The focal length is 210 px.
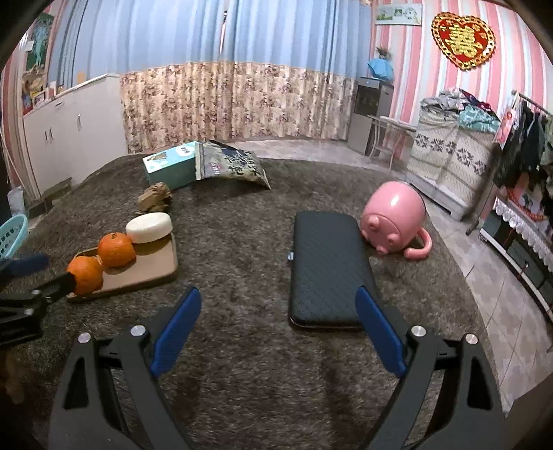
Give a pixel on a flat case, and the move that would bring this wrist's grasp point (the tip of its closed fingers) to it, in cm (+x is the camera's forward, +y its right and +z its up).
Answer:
(327, 270), offset (6.4, 4.6, -0.3)

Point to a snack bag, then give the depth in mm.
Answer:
(230, 162), 308 mm

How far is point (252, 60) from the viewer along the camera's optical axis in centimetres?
174.9

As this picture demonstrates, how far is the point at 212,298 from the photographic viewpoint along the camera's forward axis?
0.574 feet

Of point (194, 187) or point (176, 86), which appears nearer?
point (194, 187)

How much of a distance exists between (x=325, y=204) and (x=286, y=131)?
244.0cm

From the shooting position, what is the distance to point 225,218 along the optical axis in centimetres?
27.1

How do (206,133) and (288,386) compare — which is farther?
(206,133)

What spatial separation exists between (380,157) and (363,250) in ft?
8.71

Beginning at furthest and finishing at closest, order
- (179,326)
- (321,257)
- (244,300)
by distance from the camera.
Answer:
1. (321,257)
2. (244,300)
3. (179,326)

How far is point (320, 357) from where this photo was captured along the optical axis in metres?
0.14

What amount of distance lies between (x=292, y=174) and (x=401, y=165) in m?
2.35

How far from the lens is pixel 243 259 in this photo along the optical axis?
21.9cm

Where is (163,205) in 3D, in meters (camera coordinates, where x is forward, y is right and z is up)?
(0.261, -0.154, 0.031)

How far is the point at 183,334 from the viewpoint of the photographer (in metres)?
0.08

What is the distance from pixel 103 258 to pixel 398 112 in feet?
9.65

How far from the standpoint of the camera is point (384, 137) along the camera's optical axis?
7.271 feet

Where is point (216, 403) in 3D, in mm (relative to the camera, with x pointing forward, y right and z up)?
(103, -41, -118)

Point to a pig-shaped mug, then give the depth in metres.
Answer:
[394, 216], 0.213 metres

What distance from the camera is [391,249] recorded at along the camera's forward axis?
0.23 metres
